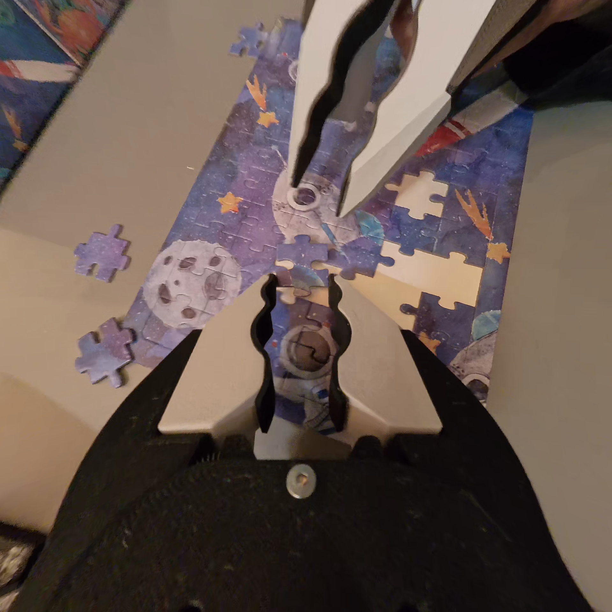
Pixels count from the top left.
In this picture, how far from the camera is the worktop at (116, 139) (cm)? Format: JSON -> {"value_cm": 19.5}
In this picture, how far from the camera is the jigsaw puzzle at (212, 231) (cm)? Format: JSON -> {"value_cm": 17.2}
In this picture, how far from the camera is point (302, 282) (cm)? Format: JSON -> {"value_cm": 16.1}
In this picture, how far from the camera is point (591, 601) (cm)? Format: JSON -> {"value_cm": 11.7}
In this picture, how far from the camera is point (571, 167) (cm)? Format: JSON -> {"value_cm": 17.4}
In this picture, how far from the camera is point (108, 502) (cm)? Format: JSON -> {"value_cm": 5.0}
